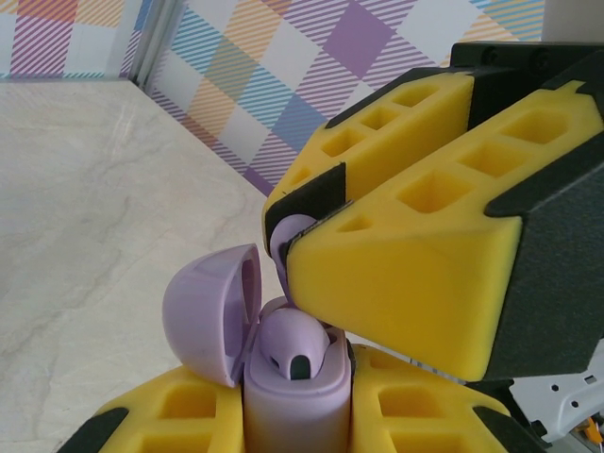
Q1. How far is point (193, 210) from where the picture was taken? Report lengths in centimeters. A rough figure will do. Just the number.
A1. 54

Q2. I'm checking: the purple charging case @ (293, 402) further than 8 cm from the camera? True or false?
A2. False.

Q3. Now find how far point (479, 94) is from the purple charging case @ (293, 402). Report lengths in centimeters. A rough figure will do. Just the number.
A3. 8

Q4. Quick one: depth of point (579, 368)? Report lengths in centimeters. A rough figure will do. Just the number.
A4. 8

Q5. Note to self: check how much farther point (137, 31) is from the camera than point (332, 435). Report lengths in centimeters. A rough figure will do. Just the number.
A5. 64

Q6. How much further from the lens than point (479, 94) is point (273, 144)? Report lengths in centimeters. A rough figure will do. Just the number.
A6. 64

